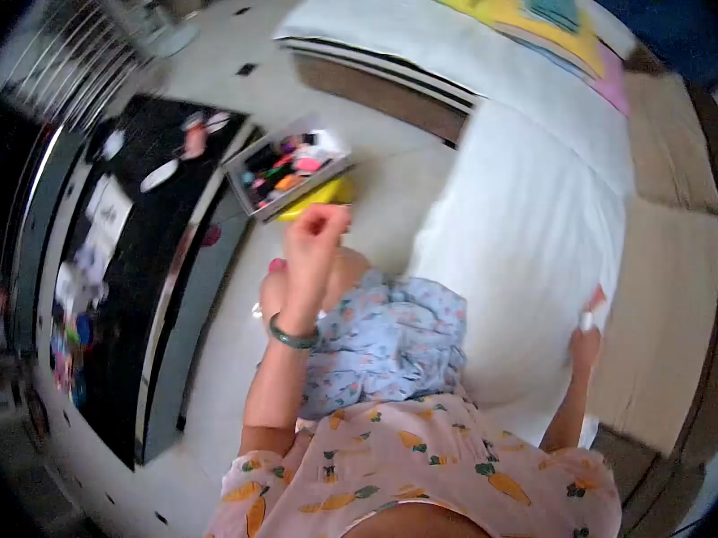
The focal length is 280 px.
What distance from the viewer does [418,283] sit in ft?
1.805

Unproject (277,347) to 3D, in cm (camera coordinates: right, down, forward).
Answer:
(-9.9, 9.6, 31.9)

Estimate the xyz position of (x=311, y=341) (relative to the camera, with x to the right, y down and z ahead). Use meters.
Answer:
(-0.059, 0.090, 0.334)

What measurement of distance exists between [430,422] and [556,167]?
2.204 feet

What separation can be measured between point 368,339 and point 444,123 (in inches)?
33.26

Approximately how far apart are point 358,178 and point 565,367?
923 mm

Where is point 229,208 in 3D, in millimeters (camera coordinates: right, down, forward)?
(-404, -186, 780)

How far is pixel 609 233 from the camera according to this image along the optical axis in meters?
0.558

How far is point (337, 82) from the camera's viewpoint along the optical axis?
0.881m

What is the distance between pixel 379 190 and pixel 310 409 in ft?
2.650

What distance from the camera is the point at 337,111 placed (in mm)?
961

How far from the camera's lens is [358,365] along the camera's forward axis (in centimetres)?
47.2

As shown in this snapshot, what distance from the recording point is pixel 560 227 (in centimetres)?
53.9

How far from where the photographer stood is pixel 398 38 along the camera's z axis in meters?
0.599

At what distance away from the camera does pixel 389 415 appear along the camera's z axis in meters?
0.396

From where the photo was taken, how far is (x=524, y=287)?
1.714ft

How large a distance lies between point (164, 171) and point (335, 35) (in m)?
0.676
